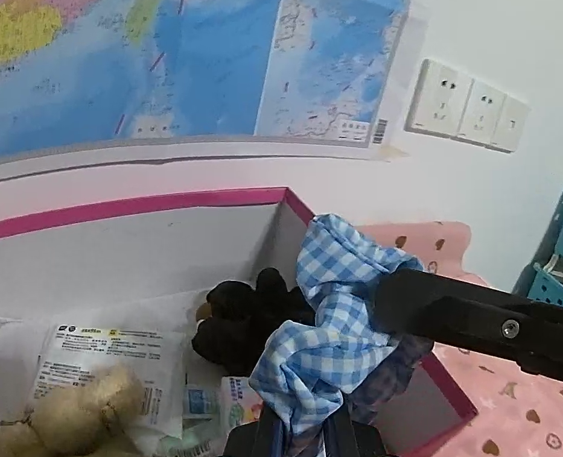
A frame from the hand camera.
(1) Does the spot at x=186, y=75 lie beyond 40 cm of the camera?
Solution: no
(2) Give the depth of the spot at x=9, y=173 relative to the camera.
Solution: 23.5 cm
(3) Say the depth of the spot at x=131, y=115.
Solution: 26.5 cm
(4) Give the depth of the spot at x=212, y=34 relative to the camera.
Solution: 25.8 cm
